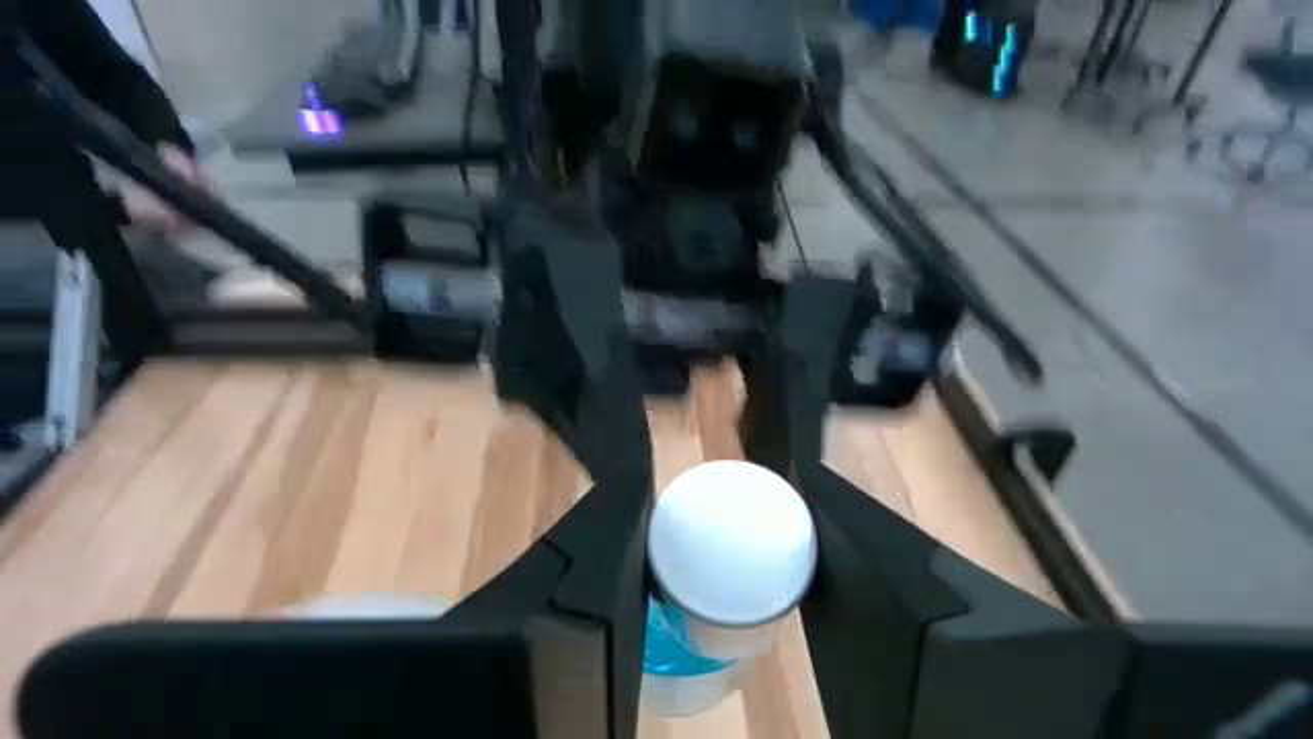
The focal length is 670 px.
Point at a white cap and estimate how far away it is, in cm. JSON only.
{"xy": [731, 532], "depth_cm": 8.9}
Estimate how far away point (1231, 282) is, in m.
2.65
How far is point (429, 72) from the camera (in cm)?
109.3
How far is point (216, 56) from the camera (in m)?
3.70
